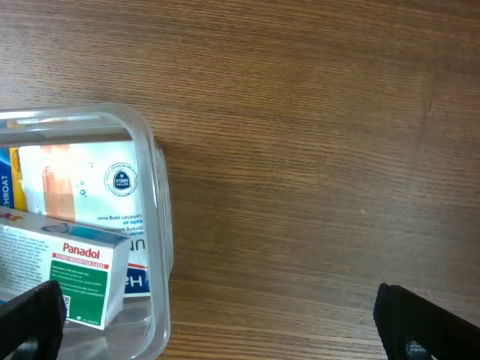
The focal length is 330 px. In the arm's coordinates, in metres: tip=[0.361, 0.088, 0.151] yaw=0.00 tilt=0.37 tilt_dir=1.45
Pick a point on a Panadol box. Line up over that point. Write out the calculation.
Panadol box: pixel (5, 249)
Spot straight below the gripper: (219, 209)
Offset right in the picture ~ -0.125 m
Offset up in the picture ~ -0.012 m
Picture right, in the arm's axes = (cos(yaw), sin(yaw)) = (cos(0.00), sin(0.00)) = (1.000, 0.000)
Picture up, in the arm's axes = (-sin(yaw), cos(yaw)) = (0.000, 1.000)
Move = offset right * picture right + offset up * picture up = -0.125 * (1.000, 0.000) + (-0.012) * (0.000, 1.000) = (-0.125, -0.012) m
New position = tip + move = (0.361, 0.088) + (-0.125, -0.012) = (0.236, 0.076) m
Distance to move = sqrt((-0.125)**2 + (-0.012)**2) = 0.126 m
Lined up already (within 0.02 m)? 0.126 >= 0.02, so no
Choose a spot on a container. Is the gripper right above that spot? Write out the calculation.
Container: pixel (134, 339)
Spot straight below the gripper: (219, 209)
Offset right in the picture ~ -0.048 m
Offset up in the picture ~ -0.059 m
Picture right, in the arm's axes = (cos(yaw), sin(yaw)) = (cos(0.00), sin(0.00)) = (1.000, 0.000)
Picture up, in the arm's axes = (-sin(yaw), cos(yaw)) = (0.000, 1.000)
Move = offset right * picture right + offset up * picture up = -0.048 * (1.000, 0.000) + (-0.059) * (0.000, 1.000) = (-0.048, -0.059) m
New position = tip + move = (0.361, 0.088) + (-0.048, -0.059) = (0.313, 0.029) m
Distance to move = sqrt((-0.048)**2 + (-0.059)**2) = 0.076 m
Lined up (within 0.02 m)? 0.076 >= 0.02, so no
